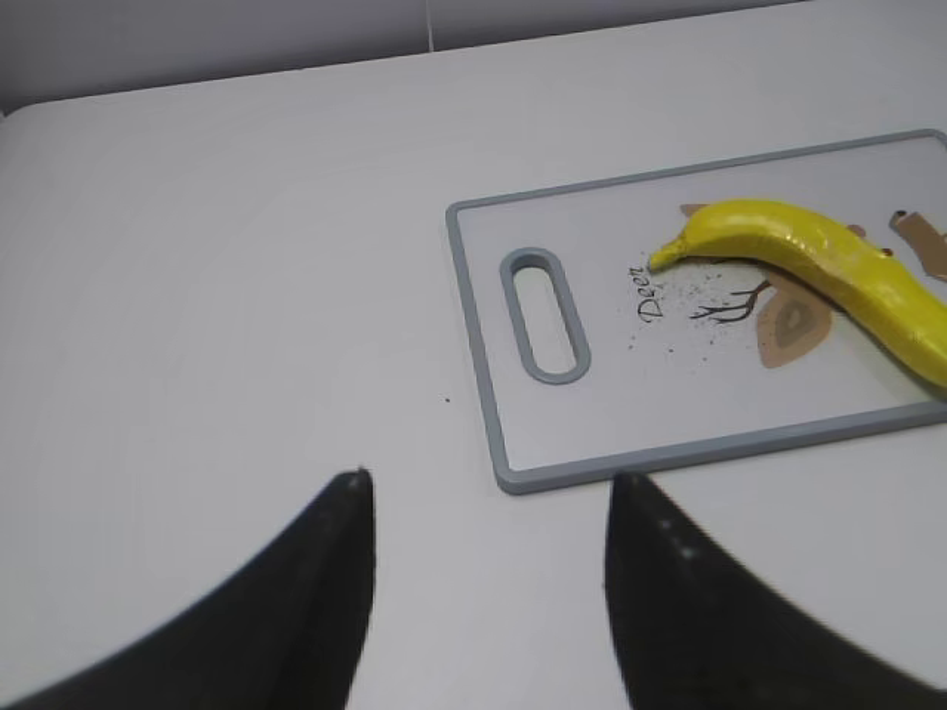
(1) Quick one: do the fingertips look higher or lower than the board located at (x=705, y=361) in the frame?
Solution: lower
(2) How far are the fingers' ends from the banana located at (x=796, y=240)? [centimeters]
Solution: about 37.7 cm
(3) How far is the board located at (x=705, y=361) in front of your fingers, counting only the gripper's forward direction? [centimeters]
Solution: about 28.3 cm
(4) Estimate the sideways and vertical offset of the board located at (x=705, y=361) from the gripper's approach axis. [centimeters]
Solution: right by 12.6 cm, then down by 8.7 cm
